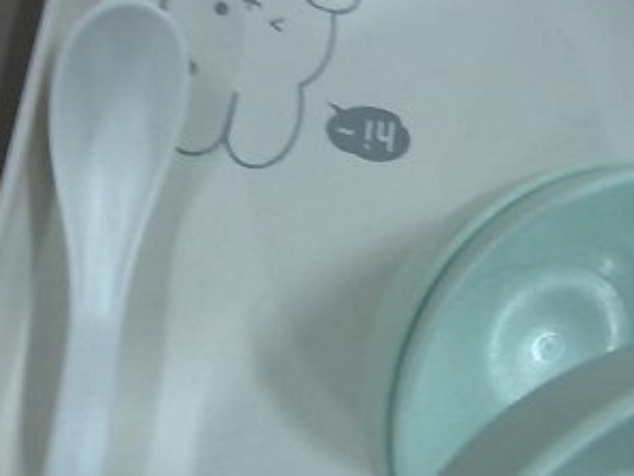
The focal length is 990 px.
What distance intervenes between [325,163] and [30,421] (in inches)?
4.49

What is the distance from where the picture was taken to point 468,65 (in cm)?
31.6

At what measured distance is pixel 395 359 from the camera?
0.274 m

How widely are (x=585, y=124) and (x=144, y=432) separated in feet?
0.574

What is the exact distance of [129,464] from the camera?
0.290 meters

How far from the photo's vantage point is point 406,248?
1.037 ft

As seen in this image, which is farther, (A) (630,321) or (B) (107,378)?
(A) (630,321)

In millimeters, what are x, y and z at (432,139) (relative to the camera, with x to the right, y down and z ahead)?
(36, -31, 314)

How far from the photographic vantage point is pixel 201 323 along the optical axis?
29.3 cm

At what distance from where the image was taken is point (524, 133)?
12.85 inches

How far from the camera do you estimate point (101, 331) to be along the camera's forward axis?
27.3 centimetres

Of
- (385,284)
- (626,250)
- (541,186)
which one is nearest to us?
(541,186)

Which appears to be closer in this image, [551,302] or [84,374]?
[84,374]

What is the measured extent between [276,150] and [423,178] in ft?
0.165

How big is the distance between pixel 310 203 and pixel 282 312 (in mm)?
34

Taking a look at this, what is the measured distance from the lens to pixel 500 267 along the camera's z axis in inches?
11.29

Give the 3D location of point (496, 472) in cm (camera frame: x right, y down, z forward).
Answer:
(2.8, 3.6, 15.6)

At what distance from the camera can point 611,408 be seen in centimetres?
15.6

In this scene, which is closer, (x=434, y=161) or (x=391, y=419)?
(x=391, y=419)

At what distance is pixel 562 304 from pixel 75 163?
0.150m

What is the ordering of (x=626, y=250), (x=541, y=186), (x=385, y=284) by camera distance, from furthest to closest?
(x=385, y=284), (x=626, y=250), (x=541, y=186)

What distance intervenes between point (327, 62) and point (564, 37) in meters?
0.084

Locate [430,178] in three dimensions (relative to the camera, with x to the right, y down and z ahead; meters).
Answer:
(0.036, -0.019, 0.316)
